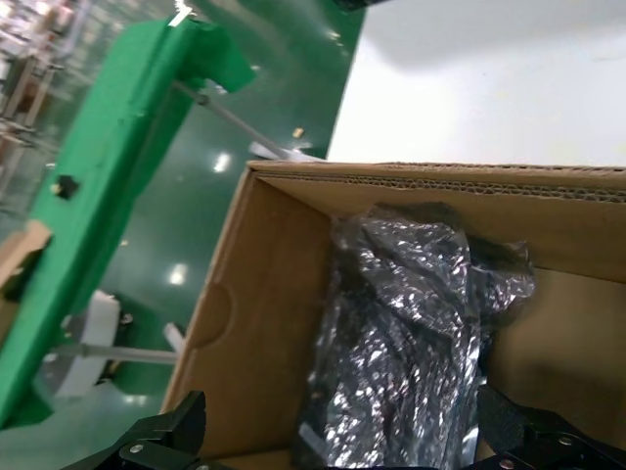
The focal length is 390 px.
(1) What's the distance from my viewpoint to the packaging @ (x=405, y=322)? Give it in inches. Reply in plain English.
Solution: Measured from the camera, the packaging @ (x=405, y=322) is 10.7 in away.
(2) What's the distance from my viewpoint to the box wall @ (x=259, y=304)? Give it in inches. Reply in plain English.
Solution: Measured from the camera, the box wall @ (x=259, y=304) is 12.1 in away.
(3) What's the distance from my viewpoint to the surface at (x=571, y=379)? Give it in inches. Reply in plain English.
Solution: Measured from the camera, the surface at (x=571, y=379) is 9.8 in away.
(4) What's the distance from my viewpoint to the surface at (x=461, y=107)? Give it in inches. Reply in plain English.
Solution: Measured from the camera, the surface at (x=461, y=107) is 15.0 in away.
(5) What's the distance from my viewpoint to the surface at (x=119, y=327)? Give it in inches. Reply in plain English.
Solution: Measured from the camera, the surface at (x=119, y=327) is 81.1 in away.
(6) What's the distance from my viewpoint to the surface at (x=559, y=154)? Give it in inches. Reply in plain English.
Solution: Measured from the camera, the surface at (x=559, y=154) is 12.2 in away.
